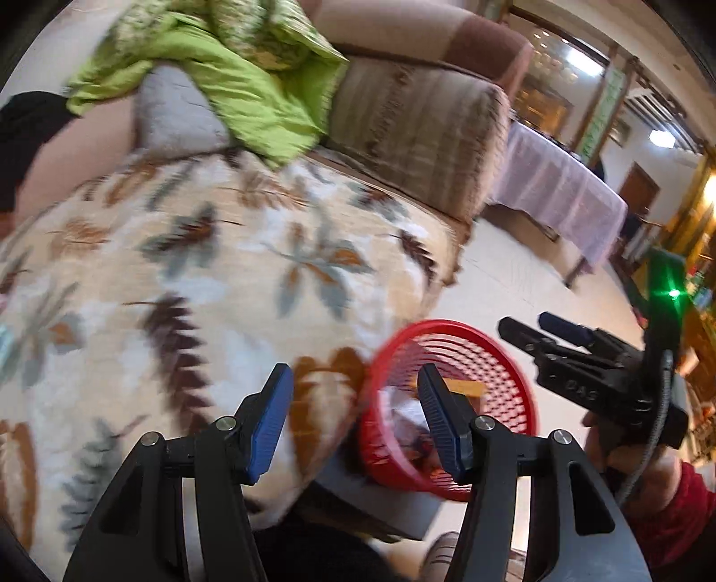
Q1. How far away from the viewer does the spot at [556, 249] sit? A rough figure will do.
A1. About 1.95 m from the camera.

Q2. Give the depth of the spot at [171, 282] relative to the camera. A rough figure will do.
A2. It's roughly 0.26 m from the lens.

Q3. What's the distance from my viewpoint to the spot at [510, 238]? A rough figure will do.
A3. Close to 1.75 m.

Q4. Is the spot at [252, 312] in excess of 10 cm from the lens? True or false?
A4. true

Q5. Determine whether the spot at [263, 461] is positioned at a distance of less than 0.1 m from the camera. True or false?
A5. true

